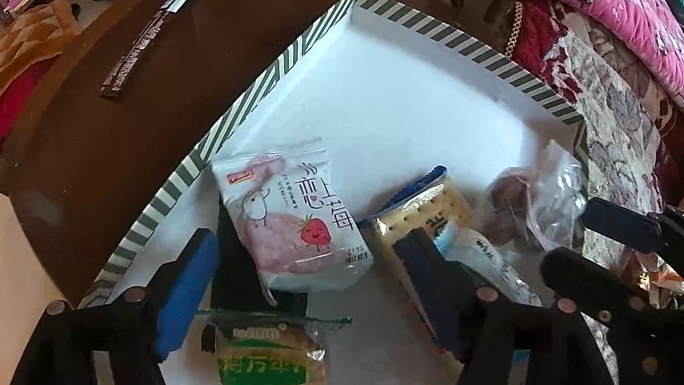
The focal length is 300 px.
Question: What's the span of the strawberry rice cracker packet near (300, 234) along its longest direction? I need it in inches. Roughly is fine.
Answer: close to 3 in

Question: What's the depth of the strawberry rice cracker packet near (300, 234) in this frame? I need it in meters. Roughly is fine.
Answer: The camera is 0.13 m from the strawberry rice cracker packet near (300, 234).

